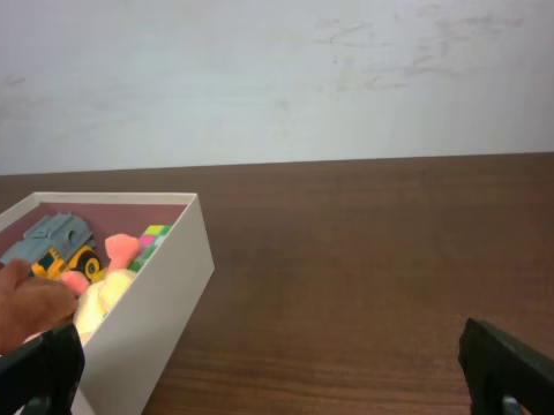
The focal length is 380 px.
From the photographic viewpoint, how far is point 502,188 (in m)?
0.49

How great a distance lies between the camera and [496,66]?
20.74 inches

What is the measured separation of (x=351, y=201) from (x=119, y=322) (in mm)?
340

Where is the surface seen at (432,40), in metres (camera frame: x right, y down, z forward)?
(0.213, -0.230, 0.520)

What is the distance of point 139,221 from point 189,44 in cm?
31.9

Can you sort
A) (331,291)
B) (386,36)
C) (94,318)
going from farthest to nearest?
(386,36)
(331,291)
(94,318)

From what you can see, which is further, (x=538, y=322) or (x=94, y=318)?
(x=538, y=322)

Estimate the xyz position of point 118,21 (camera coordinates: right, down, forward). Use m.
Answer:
(-0.239, -0.281, 0.550)

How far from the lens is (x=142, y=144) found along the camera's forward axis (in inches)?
25.51

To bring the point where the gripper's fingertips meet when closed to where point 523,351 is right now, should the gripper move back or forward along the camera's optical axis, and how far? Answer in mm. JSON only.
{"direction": "back", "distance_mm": 21}

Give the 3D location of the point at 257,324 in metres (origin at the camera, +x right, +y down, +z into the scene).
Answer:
(-0.017, 0.102, 0.327)

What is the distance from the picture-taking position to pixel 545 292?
33.0cm

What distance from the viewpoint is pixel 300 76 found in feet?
1.85

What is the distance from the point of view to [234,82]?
578mm

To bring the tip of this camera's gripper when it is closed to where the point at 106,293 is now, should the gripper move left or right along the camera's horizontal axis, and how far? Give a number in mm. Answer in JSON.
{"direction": "left", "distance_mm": 122}

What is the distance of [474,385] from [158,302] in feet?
0.79

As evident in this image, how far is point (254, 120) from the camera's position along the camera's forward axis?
60.5 centimetres

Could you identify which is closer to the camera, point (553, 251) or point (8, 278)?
point (8, 278)

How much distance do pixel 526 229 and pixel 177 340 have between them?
0.38 metres

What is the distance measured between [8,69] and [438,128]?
2.314ft

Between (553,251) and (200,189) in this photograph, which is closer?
(553,251)

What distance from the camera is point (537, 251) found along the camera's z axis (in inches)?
14.87

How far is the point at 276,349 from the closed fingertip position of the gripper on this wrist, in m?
0.22

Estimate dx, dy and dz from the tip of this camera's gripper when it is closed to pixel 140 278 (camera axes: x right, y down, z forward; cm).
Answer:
(-9.1, 1.5, 16.1)

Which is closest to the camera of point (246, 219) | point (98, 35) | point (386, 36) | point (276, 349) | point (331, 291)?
point (276, 349)

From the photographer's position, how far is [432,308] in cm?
32.6

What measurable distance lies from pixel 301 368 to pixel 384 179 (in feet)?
1.11
